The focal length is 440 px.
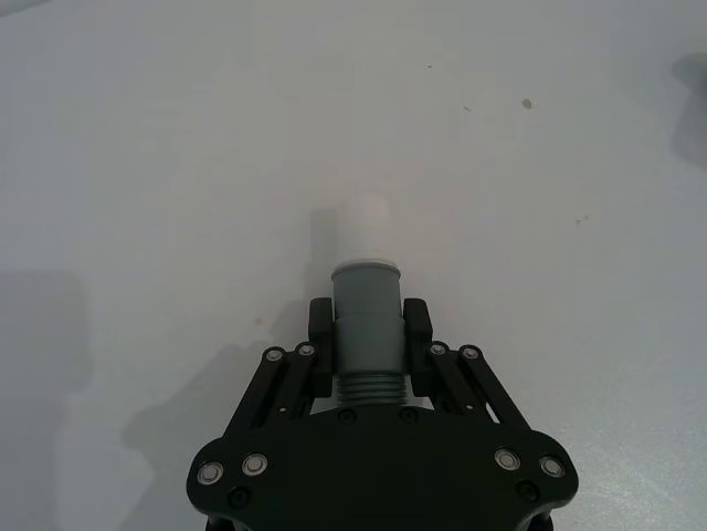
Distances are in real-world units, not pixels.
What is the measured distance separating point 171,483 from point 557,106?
0.216 metres

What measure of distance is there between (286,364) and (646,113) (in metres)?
0.204

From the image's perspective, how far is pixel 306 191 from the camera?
0.169 metres

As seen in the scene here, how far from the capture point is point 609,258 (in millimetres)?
177

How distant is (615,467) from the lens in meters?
0.150

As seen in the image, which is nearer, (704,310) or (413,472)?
(413,472)

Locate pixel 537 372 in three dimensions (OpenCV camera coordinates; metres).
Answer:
(0.067, 0.038, 0.156)

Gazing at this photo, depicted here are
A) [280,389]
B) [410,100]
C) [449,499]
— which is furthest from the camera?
[410,100]

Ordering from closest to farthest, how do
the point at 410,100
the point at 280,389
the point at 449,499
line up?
the point at 449,499
the point at 280,389
the point at 410,100

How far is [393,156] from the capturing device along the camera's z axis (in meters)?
0.176

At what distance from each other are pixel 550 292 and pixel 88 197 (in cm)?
17.5

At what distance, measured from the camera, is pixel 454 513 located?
88 mm

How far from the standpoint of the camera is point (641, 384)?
0.530 ft

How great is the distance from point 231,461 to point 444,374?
0.067 meters

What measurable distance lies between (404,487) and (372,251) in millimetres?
95

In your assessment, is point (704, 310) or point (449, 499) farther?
point (704, 310)

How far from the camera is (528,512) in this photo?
8.9 centimetres

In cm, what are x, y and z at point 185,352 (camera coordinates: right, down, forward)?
(-5.7, 2.9, 14.8)

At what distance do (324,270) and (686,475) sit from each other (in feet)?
0.490

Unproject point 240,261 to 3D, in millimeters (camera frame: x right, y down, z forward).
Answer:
(-41, -2, 159)

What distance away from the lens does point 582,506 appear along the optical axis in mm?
144

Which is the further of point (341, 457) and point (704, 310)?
point (704, 310)

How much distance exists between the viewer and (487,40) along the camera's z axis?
0.666 feet
